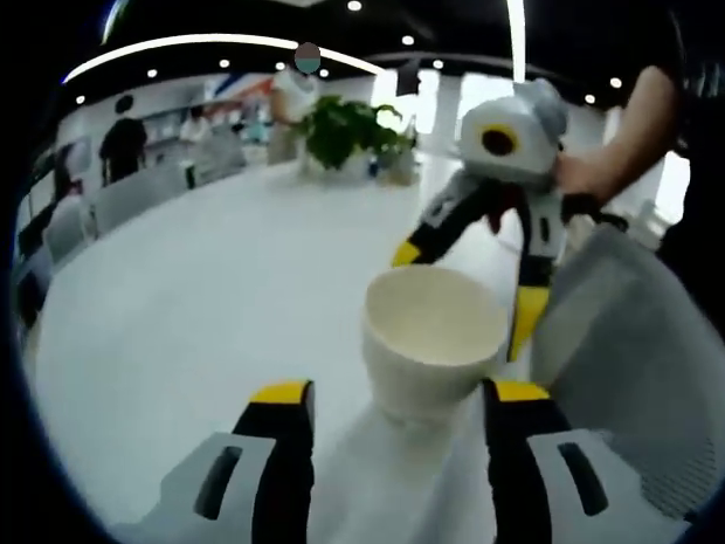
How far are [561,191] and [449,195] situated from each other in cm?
10.5

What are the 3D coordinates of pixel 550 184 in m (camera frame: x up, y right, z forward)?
(0.072, 0.147, 0.148)

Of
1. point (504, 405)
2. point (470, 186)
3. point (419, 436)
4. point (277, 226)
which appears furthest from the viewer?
point (277, 226)

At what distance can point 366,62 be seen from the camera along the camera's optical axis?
4166 millimetres

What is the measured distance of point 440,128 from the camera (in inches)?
179.09

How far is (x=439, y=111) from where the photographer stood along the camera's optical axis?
437.8cm

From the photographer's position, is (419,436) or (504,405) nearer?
(504,405)

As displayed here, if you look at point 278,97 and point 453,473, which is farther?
point 278,97

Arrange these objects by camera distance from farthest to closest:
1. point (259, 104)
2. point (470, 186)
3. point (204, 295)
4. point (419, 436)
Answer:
point (259, 104), point (204, 295), point (470, 186), point (419, 436)

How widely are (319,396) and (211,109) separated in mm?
5565

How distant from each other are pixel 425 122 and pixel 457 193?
5.635 meters

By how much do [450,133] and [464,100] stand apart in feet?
2.858

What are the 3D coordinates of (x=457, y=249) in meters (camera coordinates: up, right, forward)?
(0.041, 0.171, 0.426)

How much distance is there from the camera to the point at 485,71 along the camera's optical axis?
3430 mm

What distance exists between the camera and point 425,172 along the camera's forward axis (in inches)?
42.18

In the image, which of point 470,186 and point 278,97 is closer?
point 470,186

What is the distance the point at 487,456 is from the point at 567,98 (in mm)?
5769

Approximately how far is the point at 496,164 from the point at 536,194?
4.3cm

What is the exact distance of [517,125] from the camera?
123 mm

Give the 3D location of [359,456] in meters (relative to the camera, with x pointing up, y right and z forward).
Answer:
(-0.138, -0.007, 0.150)

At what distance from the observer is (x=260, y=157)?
2379 mm

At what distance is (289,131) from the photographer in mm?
1308

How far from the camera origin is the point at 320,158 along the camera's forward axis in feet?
2.484
